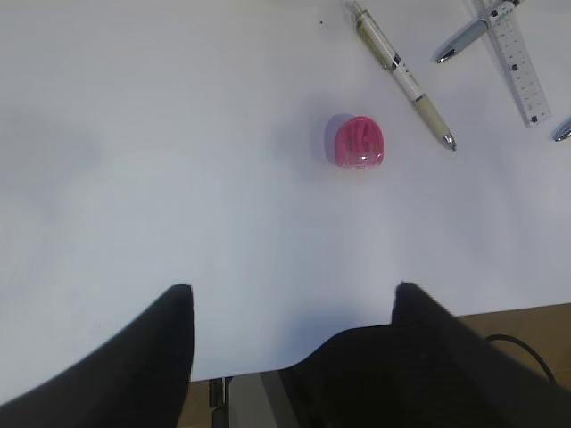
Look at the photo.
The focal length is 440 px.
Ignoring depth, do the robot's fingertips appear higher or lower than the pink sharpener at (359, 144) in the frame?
In the frame, the robot's fingertips appear lower than the pink sharpener at (359, 144).
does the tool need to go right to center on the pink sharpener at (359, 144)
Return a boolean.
True
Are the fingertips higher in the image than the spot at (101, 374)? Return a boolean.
True.
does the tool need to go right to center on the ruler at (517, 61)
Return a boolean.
True
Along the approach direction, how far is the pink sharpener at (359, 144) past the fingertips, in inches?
Something like 9.4 in.
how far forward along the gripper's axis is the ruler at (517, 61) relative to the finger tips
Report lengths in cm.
30.9 cm ahead.
